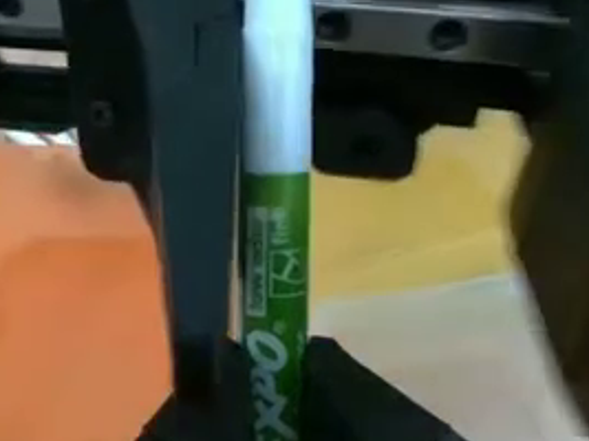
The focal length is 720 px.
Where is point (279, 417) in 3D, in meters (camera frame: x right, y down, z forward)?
(-0.002, 0.027, 0.097)

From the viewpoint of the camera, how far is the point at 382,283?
1.343 feet

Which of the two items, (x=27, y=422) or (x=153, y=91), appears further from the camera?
(x=27, y=422)

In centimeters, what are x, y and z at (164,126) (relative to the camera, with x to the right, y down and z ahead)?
(-1.6, -1.1, 8.6)

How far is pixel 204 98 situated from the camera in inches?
3.53

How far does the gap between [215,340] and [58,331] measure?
12.47 inches

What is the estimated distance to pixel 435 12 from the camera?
4.86 inches

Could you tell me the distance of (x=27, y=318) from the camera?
36.7 cm

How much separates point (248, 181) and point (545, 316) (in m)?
0.043

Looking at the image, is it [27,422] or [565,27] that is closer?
[565,27]

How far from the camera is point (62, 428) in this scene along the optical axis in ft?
1.085

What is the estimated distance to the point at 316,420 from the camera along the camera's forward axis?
0.281 feet

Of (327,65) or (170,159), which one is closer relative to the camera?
(170,159)

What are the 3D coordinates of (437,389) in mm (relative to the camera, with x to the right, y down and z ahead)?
(71, 85, 371)

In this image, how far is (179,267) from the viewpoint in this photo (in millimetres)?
76

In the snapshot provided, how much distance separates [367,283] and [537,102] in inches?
10.98

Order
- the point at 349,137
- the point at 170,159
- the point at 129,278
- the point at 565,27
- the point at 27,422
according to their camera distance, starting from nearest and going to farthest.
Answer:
the point at 170,159 < the point at 565,27 < the point at 349,137 < the point at 27,422 < the point at 129,278

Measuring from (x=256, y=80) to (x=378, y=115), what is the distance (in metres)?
0.050

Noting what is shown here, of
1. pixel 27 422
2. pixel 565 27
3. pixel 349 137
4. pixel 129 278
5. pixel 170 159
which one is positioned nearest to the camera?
pixel 170 159

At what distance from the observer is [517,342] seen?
395 mm

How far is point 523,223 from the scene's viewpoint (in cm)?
12.3

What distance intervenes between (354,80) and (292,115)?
44 mm

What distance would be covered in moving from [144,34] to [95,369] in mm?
290
